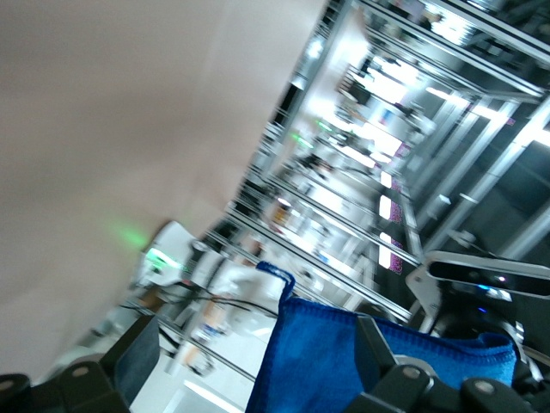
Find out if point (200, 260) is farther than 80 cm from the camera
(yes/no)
yes
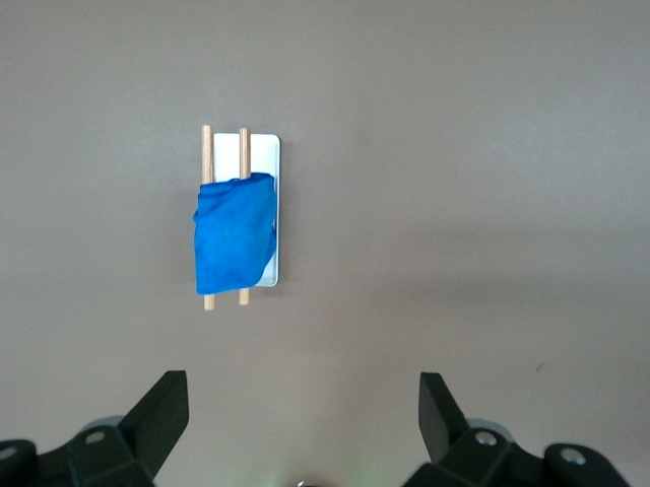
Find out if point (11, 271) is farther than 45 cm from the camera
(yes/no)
yes
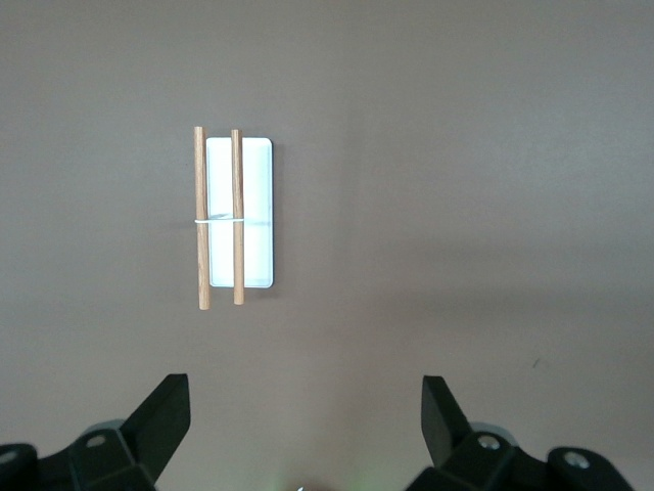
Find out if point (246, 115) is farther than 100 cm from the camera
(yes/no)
no
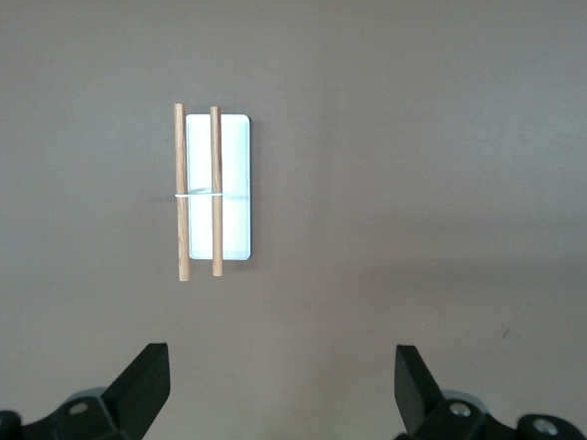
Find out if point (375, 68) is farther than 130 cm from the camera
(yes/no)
no
